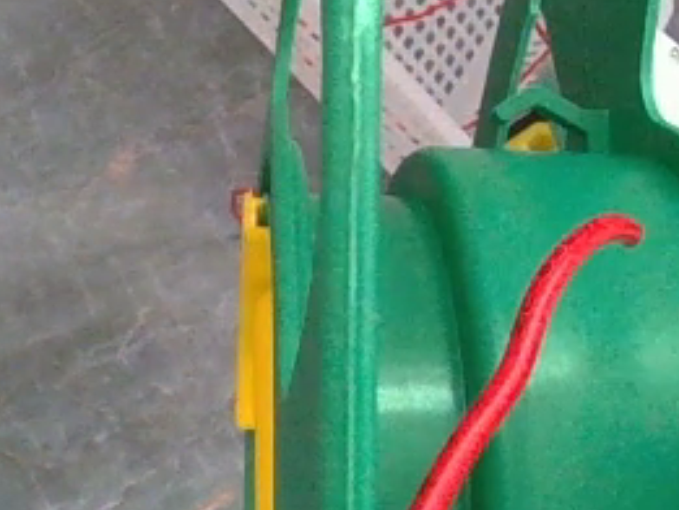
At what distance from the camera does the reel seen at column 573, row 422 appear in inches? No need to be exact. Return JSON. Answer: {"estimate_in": 5}
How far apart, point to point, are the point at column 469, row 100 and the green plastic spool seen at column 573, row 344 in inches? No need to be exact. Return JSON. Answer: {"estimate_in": 21}
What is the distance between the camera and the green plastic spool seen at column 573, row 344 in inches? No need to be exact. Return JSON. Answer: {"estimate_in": 5}
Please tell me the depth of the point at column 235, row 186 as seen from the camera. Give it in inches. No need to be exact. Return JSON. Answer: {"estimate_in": 21}
